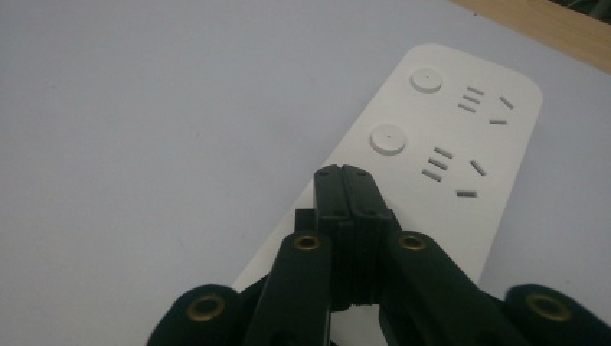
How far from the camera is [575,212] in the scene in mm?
151

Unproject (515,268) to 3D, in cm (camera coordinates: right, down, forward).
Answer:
(9.2, 4.2, 13.6)

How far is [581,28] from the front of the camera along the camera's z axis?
257mm

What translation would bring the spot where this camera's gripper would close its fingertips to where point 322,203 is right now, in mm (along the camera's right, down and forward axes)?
(-4, 1, -32)

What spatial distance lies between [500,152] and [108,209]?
0.181 meters

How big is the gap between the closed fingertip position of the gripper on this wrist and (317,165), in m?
0.055

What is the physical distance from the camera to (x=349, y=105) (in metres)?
0.188

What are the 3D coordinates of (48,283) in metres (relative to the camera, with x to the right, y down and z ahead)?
(-0.110, 0.048, 0.134)

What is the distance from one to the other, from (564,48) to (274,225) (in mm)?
266

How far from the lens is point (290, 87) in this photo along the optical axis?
197mm

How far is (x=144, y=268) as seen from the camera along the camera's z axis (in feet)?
0.449

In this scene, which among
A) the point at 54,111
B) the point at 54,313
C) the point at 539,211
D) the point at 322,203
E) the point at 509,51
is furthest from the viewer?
the point at 509,51

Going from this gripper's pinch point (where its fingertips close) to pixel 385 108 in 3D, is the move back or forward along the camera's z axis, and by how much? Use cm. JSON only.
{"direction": "forward", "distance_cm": 3.1}

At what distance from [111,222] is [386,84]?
148mm

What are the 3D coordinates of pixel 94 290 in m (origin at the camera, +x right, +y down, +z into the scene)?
(-0.089, 0.050, 0.132)

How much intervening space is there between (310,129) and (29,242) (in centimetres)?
14.6

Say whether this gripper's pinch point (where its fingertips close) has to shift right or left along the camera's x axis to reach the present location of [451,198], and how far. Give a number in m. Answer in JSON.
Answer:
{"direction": "right", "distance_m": 0.047}

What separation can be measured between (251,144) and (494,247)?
0.130m

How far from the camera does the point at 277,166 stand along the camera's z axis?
0.165 m

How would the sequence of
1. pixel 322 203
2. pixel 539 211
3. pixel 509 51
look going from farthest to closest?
pixel 509 51 → pixel 539 211 → pixel 322 203

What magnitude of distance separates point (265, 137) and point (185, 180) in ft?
0.159

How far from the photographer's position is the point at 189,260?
5.47 inches

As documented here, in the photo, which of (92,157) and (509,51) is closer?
(92,157)

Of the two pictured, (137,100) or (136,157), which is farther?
(137,100)

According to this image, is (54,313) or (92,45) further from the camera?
(92,45)

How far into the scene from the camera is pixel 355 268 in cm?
7.6

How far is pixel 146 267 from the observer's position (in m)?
0.137
